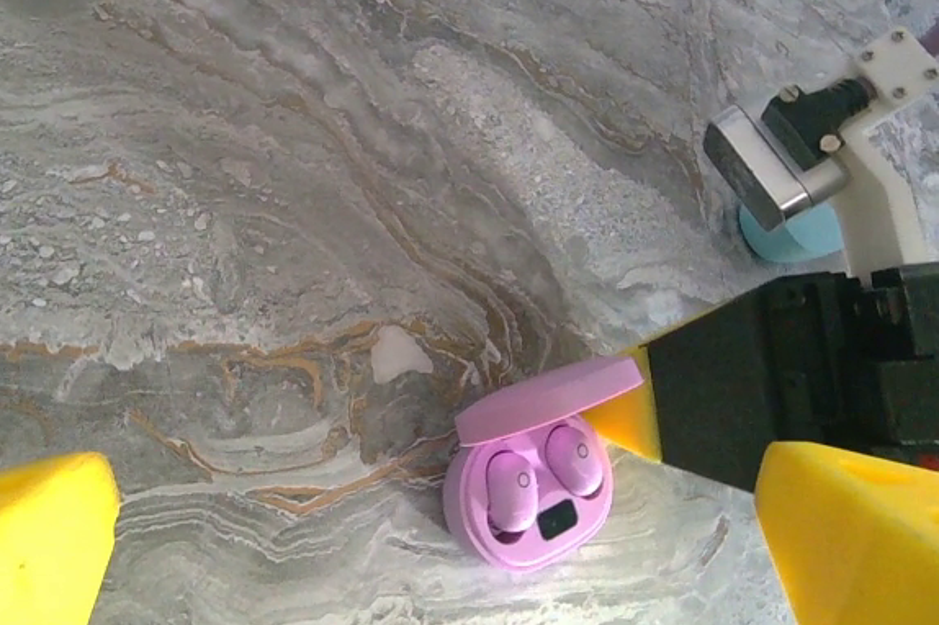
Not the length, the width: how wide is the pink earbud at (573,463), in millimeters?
14
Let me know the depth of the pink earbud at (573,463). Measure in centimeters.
19.5
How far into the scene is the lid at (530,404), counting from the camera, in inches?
6.8
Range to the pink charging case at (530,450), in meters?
0.192
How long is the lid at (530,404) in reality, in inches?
2.1
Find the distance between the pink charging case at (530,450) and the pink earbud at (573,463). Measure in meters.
0.015
